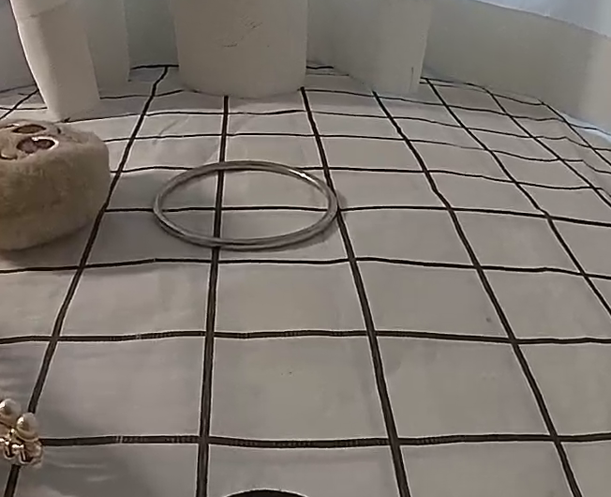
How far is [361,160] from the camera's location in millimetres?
276

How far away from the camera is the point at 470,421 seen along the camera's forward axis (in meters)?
0.143

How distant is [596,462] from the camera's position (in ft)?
0.439

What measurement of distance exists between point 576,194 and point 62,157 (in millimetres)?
236

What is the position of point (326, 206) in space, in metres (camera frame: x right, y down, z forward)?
(0.009, -0.017, 0.236)

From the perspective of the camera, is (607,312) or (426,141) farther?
(426,141)

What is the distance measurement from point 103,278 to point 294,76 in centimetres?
21.2

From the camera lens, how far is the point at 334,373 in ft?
0.505

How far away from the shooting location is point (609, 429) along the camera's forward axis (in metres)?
0.144

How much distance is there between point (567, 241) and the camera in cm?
23.0

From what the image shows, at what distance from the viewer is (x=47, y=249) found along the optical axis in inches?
7.93

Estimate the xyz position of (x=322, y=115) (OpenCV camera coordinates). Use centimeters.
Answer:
(1.1, -7.7, 32.8)

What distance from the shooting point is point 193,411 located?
5.48 inches

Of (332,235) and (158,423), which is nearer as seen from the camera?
(158,423)

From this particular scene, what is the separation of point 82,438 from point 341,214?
13.6 centimetres

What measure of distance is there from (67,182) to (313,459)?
0.408ft

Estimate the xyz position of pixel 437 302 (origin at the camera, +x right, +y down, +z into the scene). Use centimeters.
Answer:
(4.3, 1.6, 18.5)

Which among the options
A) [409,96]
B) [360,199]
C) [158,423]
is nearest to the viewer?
[158,423]

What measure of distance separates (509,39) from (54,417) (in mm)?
400

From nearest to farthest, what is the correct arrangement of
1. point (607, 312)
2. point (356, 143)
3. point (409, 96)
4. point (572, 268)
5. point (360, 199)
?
point (607, 312) < point (572, 268) < point (360, 199) < point (356, 143) < point (409, 96)

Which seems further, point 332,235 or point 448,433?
point 332,235

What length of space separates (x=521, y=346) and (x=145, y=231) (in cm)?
13.8

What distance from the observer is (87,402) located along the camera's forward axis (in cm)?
13.9
